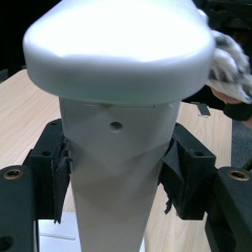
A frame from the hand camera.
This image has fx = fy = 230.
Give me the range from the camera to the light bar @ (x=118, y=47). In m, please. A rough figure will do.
0.05 m
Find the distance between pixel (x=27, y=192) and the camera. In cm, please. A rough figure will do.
6 cm
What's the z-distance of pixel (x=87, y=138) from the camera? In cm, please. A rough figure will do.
8 cm
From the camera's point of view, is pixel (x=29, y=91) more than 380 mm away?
yes
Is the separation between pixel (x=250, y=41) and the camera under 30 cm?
yes
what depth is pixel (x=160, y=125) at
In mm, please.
80 mm
